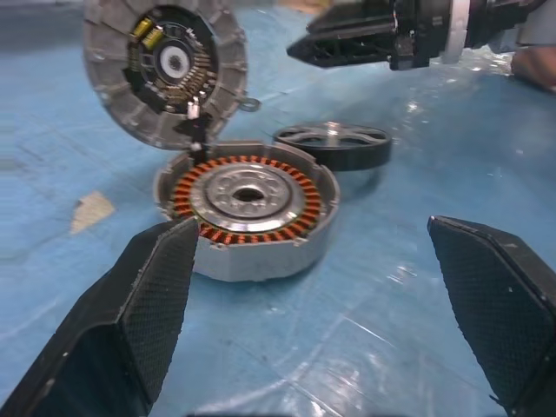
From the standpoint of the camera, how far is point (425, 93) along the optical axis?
0.402 metres

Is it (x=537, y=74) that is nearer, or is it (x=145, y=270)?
(x=145, y=270)

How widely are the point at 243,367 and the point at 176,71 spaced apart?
155 mm

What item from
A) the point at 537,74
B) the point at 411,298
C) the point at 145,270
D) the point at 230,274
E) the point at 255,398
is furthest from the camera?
the point at 537,74

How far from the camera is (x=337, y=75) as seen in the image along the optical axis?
0.417m

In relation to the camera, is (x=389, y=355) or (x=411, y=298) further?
(x=411, y=298)

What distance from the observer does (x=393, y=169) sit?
10.46 inches

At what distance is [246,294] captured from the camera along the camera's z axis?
16.6 centimetres

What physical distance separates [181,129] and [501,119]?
0.344 m

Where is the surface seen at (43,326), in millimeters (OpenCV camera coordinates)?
(-99, 49, 144)

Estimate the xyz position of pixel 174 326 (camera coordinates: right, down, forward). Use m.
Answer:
(-0.025, 0.028, 0.083)

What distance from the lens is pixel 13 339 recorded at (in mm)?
139

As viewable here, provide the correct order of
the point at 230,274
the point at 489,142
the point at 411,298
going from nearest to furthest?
the point at 230,274, the point at 411,298, the point at 489,142

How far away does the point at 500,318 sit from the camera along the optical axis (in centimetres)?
7.2

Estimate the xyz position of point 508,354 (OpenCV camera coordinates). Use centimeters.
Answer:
(4.7, 3.0, 7.0)

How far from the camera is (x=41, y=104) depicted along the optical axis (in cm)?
29.1

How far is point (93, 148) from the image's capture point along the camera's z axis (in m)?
0.248

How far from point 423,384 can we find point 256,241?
0.305 ft

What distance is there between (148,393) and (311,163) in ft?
0.517

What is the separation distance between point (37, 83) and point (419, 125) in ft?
1.201

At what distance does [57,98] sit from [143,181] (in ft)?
0.507

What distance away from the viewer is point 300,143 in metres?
0.222

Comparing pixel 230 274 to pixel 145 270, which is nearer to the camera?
pixel 145 270
